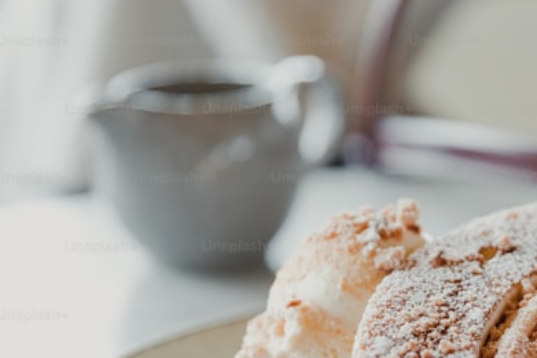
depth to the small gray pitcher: 30in
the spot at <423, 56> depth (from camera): 42in
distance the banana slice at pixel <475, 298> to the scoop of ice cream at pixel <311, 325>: 2in
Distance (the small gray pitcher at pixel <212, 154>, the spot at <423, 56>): 12in
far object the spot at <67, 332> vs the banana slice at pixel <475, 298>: the spot at <67, 332>
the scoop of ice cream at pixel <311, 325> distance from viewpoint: 23in
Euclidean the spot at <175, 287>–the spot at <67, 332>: 2in
